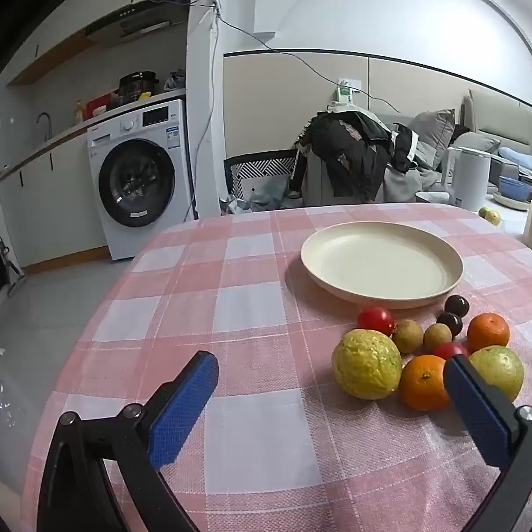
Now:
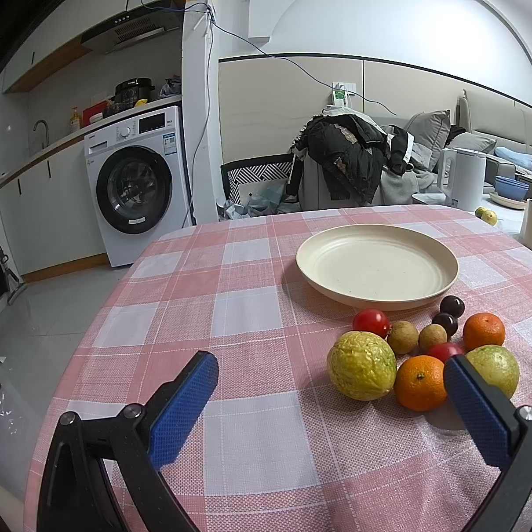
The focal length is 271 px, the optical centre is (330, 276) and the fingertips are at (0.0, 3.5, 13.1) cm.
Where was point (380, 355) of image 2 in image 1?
[386, 353]
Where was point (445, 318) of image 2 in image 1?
[450, 318]
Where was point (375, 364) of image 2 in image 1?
[381, 363]
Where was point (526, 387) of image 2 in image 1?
[530, 388]
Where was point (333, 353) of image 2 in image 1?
[339, 351]
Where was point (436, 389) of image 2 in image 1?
[441, 389]
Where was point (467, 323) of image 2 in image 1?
[471, 323]
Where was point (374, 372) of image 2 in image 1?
[380, 371]
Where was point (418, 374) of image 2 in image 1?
[423, 374]
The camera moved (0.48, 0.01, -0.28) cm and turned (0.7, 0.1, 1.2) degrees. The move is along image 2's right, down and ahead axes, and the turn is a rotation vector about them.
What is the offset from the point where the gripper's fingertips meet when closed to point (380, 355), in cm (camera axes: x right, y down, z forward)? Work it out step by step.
Same point in image 1: (386, 353)
Lens distortion: small
Without the rotation = (386, 353) rotated by (-0.7, -0.1, -1.2) degrees = (387, 355)
Disparity in x = 387 - 380 = 7 px, too small to triangulate
Depth ≈ 19.2 cm
Right of the camera ≈ 3.7 cm
Down from the camera ≈ 5.8 cm
Offset = (right, down, depth) - fingertips = (3.7, 5.8, 19.2) - (0.0, 3.5, 13.1) = (3.7, 2.3, 6.1) cm
Between the fingers? no
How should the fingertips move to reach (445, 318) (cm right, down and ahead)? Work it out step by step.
Same point in image 1: (450, 318)
Lens distortion: small
Without the rotation = (450, 318) rotated by (-0.7, -0.1, -1.2) degrees = (451, 319)
Disparity in x = 451 - 445 = 6 px, too small to triangulate
Depth ≈ 27.0 cm
Right of the camera ≈ 12.4 cm
Down from the camera ≈ 4.6 cm
Offset = (right, down, depth) - fingertips = (12.4, 4.6, 27.0) - (0.0, 3.5, 13.1) = (12.4, 1.1, 13.9) cm
Between the fingers? no
